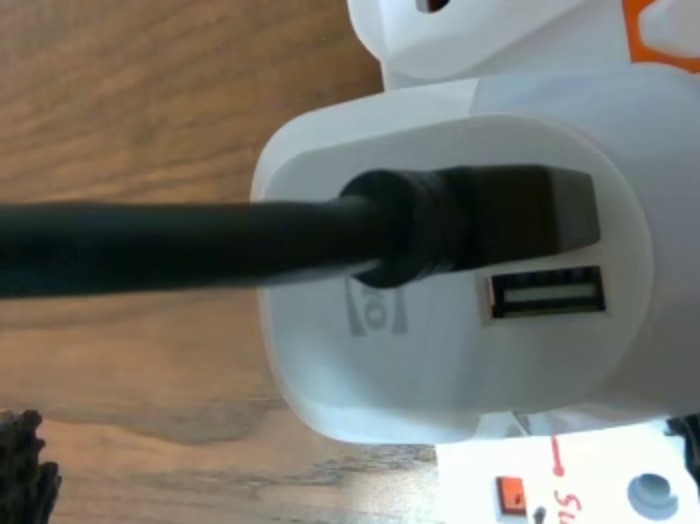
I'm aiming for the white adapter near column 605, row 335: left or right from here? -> right
